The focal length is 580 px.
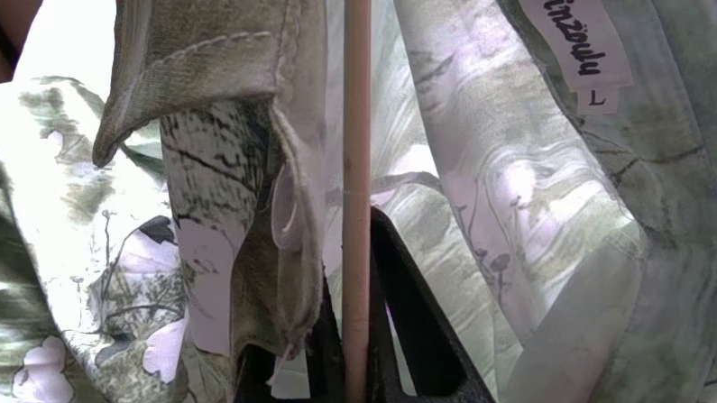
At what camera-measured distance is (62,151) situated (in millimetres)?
404

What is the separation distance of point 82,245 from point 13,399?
100 millimetres

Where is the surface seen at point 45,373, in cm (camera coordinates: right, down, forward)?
(-18.1, 10.0, 31.0)

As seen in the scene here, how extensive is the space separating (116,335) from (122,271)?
0.036 metres

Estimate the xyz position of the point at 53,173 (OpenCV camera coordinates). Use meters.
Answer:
(-0.216, -0.020, 0.389)

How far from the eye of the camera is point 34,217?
0.358m

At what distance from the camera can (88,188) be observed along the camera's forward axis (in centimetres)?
38.1

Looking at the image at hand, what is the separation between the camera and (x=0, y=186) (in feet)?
1.244

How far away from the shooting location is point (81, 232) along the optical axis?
35.7 centimetres

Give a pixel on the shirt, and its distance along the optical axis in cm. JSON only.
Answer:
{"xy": [68, 274], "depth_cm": 33.0}

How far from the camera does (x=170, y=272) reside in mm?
292

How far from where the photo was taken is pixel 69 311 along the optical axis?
1.021 ft

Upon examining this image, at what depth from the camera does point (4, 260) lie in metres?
0.343
